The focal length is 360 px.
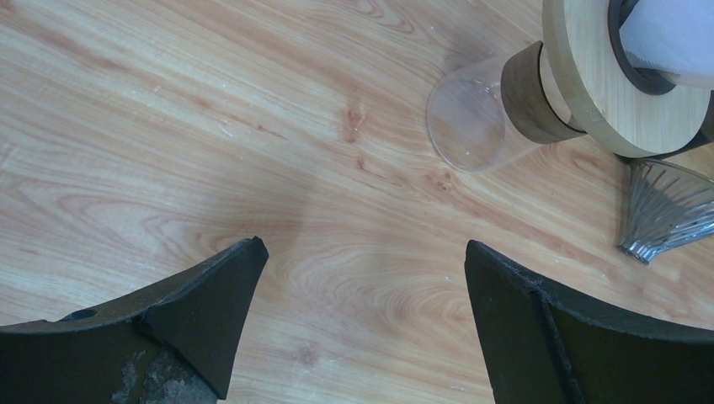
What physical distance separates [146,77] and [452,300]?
26.9cm

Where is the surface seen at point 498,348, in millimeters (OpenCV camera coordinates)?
(42, 45, 112)

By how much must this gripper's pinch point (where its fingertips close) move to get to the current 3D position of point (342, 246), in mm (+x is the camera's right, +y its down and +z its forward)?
(-14, 12, 114)

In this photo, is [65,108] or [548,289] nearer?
[548,289]

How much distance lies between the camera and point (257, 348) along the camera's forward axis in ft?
0.771

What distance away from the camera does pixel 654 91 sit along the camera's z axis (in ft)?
0.589

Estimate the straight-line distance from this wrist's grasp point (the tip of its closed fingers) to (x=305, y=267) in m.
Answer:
0.112

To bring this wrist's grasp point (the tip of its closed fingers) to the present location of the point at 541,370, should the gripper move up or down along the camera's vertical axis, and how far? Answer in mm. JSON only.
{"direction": "down", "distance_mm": 22}

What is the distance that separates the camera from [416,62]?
0.300 meters

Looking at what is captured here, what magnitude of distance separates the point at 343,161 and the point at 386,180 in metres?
0.037

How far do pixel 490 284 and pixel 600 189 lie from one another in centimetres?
33.5

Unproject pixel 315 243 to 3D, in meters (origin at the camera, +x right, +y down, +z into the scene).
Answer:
(-0.034, 0.027, 0.256)

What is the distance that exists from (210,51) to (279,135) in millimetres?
69

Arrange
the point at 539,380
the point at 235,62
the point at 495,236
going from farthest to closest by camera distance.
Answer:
the point at 495,236
the point at 235,62
the point at 539,380

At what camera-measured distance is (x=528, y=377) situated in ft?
0.305

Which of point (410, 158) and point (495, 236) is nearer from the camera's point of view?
point (410, 158)

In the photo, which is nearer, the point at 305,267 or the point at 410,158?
the point at 305,267

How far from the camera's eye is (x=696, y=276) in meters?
0.437

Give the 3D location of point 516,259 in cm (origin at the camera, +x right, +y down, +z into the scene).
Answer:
(13.7, 4.9, 32.7)

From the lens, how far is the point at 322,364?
0.823 ft

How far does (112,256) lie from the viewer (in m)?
0.208

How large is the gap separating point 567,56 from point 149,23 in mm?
237

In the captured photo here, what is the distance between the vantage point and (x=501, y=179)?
1.071ft

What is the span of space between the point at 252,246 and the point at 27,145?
6.23 inches

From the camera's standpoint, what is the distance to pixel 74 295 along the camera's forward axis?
199 mm

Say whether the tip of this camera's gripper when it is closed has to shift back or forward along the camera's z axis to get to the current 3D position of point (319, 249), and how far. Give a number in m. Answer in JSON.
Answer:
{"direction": "forward", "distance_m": 0.107}

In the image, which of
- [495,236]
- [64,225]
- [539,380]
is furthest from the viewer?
[495,236]
